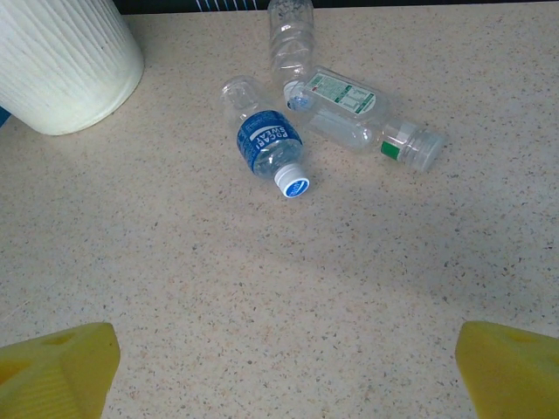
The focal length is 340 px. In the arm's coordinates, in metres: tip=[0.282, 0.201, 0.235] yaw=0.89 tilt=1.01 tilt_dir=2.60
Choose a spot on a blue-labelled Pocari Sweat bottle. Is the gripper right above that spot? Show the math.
Blue-labelled Pocari Sweat bottle: pixel (269, 142)
Where the gripper would land: (344, 389)
Error right in the image ≈ -0.048 m
Error up in the image ≈ 0.218 m
Image right, in the arm's axes = (cos(yaw), sin(yaw)) = (cos(0.89), sin(0.89)) = (0.629, 0.777)
Image up, in the arm's axes = (-sin(yaw), cos(yaw)) = (-0.777, 0.629)
Move = error right * image right + error up * image up = -0.048 * (0.629, 0.777) + 0.218 * (-0.777, 0.629) = (-0.200, 0.100) m
Target = tip + move = (0.282, 0.201) + (-0.200, 0.100) = (0.082, 0.301) m
Length of the move = sqrt((-0.200)^2 + 0.100^2) = 0.224 m
Lined up (within 0.02 m)? 0.224 >= 0.02, so no
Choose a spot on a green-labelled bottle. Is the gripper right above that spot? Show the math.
Green-labelled bottle: pixel (349, 109)
Where the gripper would land: (344, 389)
Error right in the image ≈ 0.035 m
Error up in the image ≈ 0.246 m
Image right, in the arm's axes = (cos(yaw), sin(yaw)) = (cos(0.89), sin(0.89)) = (0.629, 0.777)
Image up, in the arm's axes = (-sin(yaw), cos(yaw)) = (-0.777, 0.629)
Move = error right * image right + error up * image up = 0.035 * (0.629, 0.777) + 0.246 * (-0.777, 0.629) = (-0.169, 0.182) m
Target = tip + move = (0.282, 0.201) + (-0.169, 0.182) = (0.113, 0.383) m
Length of the move = sqrt((-0.169)^2 + 0.182^2) = 0.248 m
Lined up (within 0.02 m)? 0.248 >= 0.02, so no
